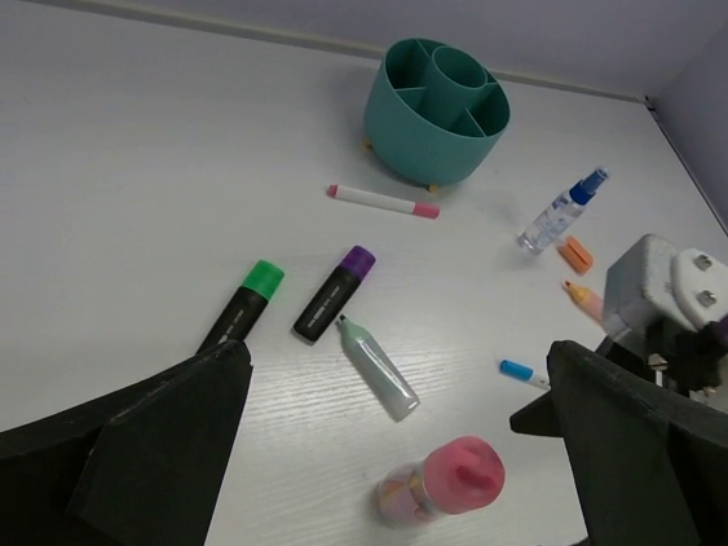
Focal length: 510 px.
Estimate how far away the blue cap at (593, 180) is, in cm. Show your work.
Real size ≈ 4.3 cm
Edges: (574, 200), (606, 168)
Apparent size = √((606 − 574)² + (200 − 168)²) = 45 px
Depth = focal length × real size / apparent size = 510 × 4.3 / 45 = 48.7 cm
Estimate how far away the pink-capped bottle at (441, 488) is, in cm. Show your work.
Real size ≈ 3.5 cm
Edges: (427, 458), (454, 514)
Apparent size = √((454 − 427)² + (514 − 458)²) = 62 px
Depth = focal length × real size / apparent size = 510 × 3.5 / 62 = 28.8 cm
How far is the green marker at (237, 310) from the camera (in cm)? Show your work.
Real size ≈ 2.6 cm
Edges: (227, 303), (255, 322)
Apparent size = √((255 − 227)² + (322 − 303)²) = 34 px
Depth = focal length × real size / apparent size = 510 × 2.6 / 34 = 39.0 cm
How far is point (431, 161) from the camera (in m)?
0.524
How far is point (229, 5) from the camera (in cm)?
58.3
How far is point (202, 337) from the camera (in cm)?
39.2
